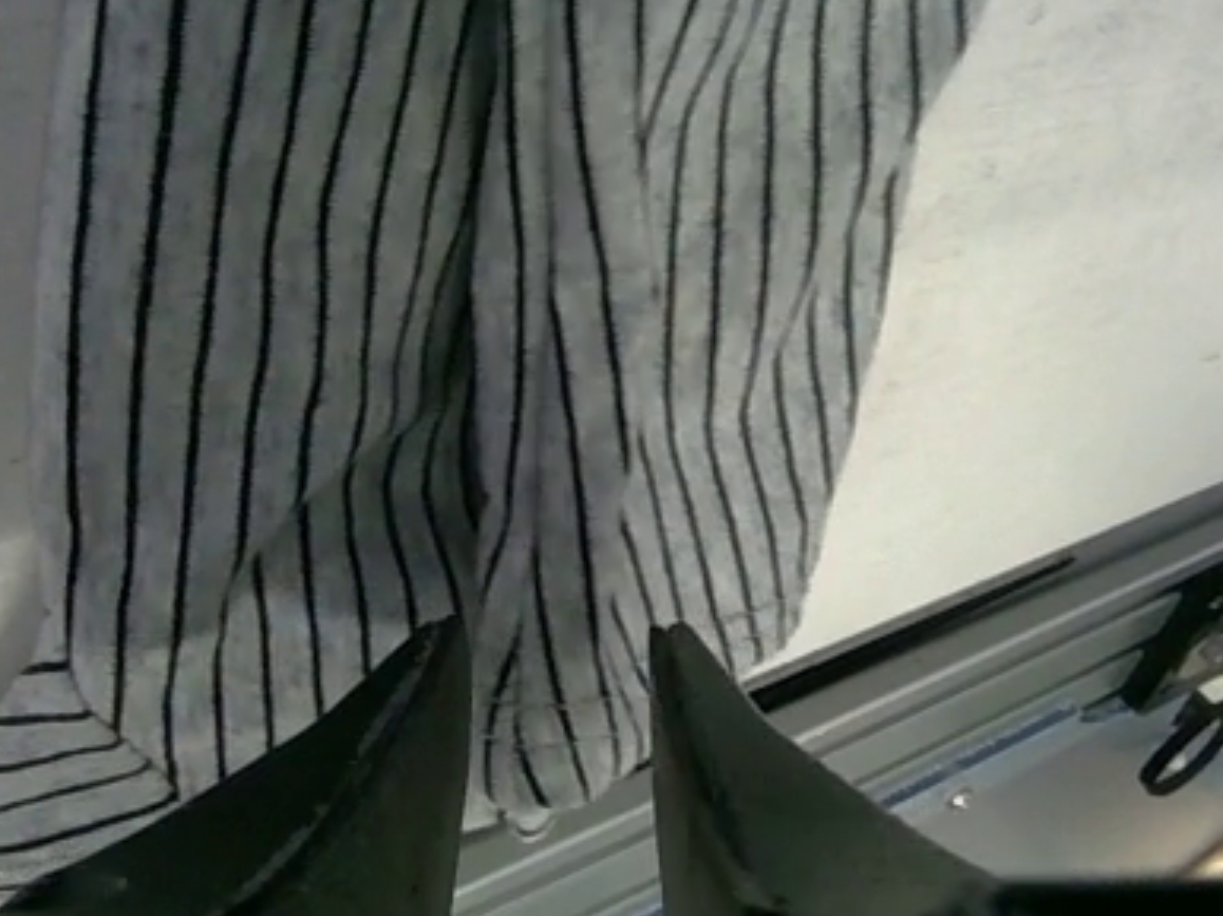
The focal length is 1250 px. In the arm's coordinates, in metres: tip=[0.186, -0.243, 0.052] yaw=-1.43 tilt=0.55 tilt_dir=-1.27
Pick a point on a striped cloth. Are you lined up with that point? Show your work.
Striped cloth: pixel (508, 58)
Going straight down, the gripper lands at: (498, 550)
Error right in the picture ≈ 0.010 m
Error up in the picture ≈ 0.059 m
Picture right, in the arm's axes = (cos(yaw), sin(yaw)) = (cos(-1.43), sin(-1.43)) = (0.140, -0.990)
Picture up, in the arm's axes = (-sin(yaw), cos(yaw)) = (0.990, 0.140)
Move = error right × picture right + error up × picture up = 0.010 × (0.140, -0.990) + 0.059 × (0.990, 0.140) = (0.060, -0.002) m
Goal = tip + move = (0.186, -0.243) + (0.060, -0.002) = (0.246, -0.245) m
Distance to move = √(0.060² + (-0.002)²) = 0.060 m
Lined up (within 0.02 m)? 0.060 ≥ 0.02, so no
